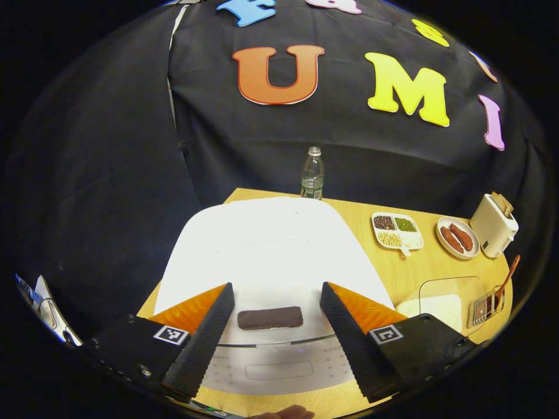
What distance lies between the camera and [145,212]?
0.585 metres

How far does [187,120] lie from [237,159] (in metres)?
0.284

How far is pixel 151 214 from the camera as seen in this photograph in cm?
61.2

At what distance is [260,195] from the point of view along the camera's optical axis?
0.660m

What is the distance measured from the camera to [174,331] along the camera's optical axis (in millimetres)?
63

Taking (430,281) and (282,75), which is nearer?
(430,281)

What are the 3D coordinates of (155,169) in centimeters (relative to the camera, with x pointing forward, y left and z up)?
(57.0, 46.6, 17.0)

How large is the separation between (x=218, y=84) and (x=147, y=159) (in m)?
0.401

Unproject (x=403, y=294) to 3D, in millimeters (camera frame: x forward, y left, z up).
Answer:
(278, -249, -194)

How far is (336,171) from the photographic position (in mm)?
631

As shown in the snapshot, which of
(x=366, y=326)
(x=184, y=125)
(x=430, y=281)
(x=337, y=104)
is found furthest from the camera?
(x=184, y=125)

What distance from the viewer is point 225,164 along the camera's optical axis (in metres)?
0.695

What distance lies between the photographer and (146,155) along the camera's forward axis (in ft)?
1.698

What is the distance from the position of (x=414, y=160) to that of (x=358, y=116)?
280mm

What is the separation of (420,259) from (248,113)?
71.7 centimetres

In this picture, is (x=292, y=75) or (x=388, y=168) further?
(x=388, y=168)

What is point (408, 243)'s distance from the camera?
1.267ft
